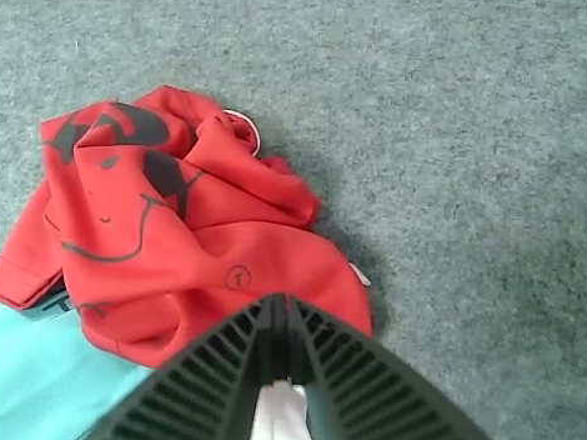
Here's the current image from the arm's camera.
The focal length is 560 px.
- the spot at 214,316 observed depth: 24.2cm
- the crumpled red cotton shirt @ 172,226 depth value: 23.2cm
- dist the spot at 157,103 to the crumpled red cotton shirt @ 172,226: 12.7cm
